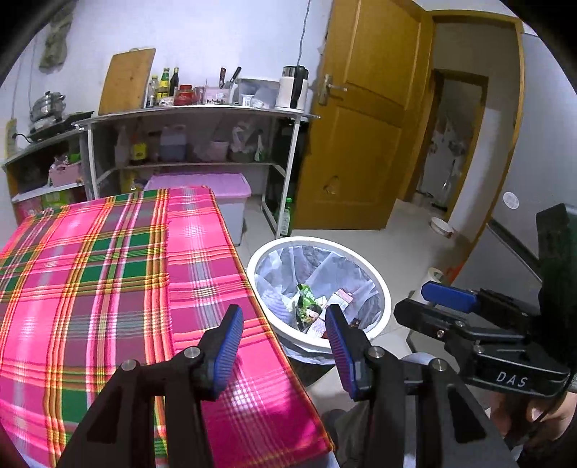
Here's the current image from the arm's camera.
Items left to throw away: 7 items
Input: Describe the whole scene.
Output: A table with a bright plaid cloth stands in a room with a metal-legged shelf unit holding bottles, jars and other kitchen items. A lined bin with some wrappers in it sits on the floor beside the table, and a wooden door stands open behind it. Black gripper parts with blue tips reach in from the bottom and right of the photo.
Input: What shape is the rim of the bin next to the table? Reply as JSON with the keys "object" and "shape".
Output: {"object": "bin", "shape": "round"}
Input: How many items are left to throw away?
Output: 7 items
Input: So how far is the round white trash bin at <384, 292> from the spot at <293, 88>, in millimetres? No need to be exact. Reply in plain English.
Output: A straight line from the round white trash bin at <384, 292> to the spot at <293, 88> would be 917mm long.
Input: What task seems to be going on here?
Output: Throwing away trash
